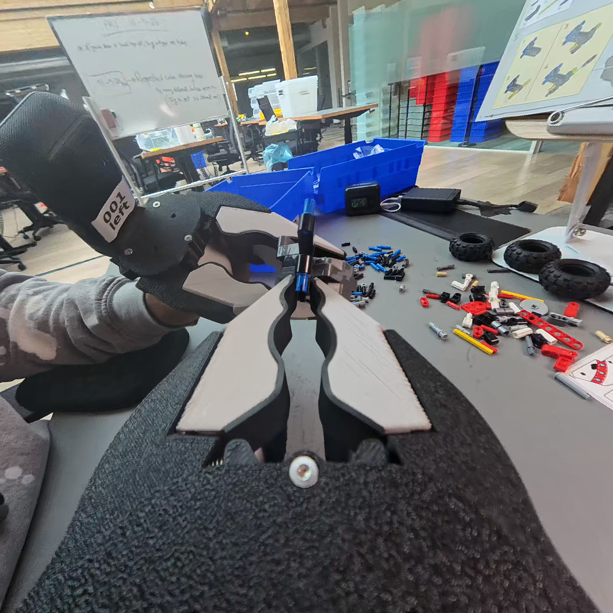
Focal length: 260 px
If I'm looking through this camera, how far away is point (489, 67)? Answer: I'd estimate 133.4 in.
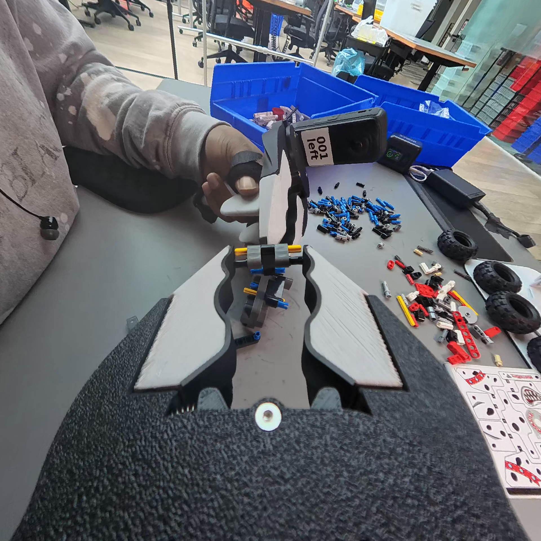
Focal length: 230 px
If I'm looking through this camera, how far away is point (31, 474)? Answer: I'd estimate 5.6 in.
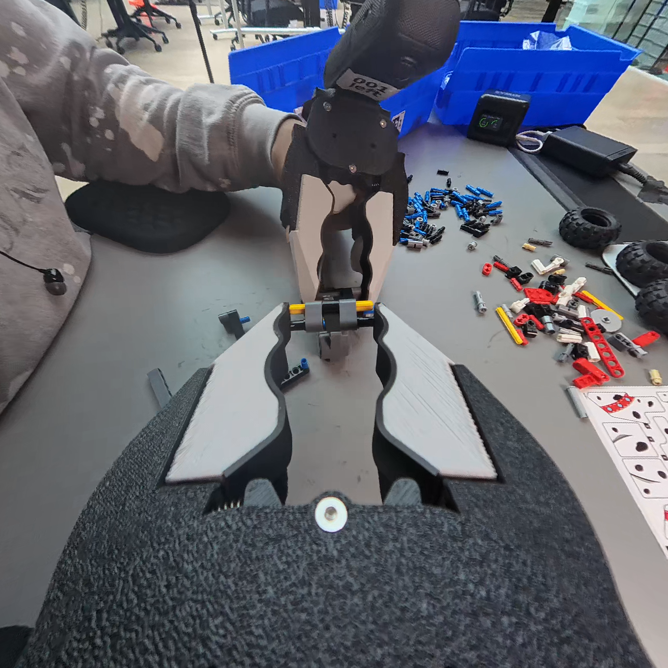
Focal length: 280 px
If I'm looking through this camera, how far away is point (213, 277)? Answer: I'd estimate 11.2 in.
